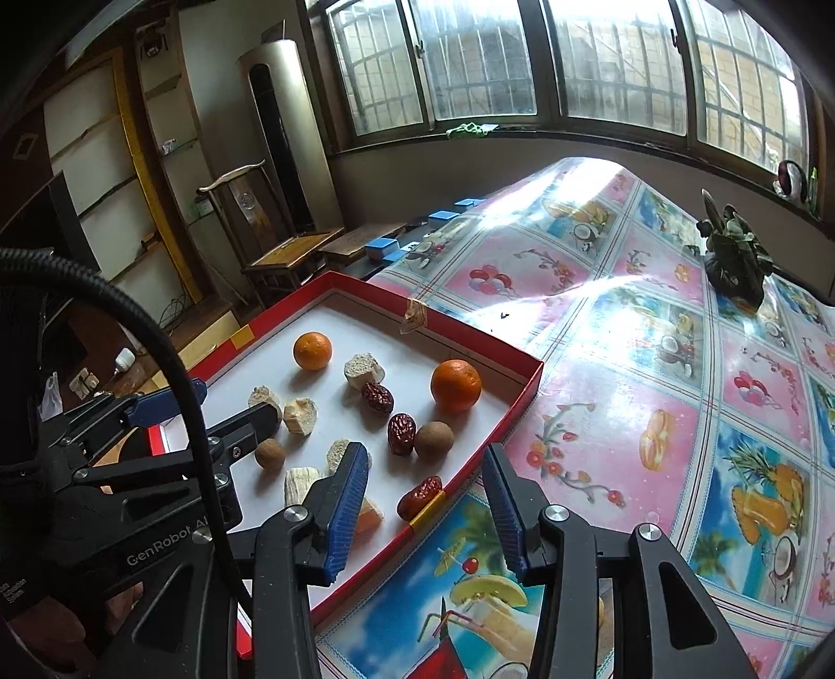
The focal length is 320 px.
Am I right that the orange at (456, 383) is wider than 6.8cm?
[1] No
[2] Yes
[1]
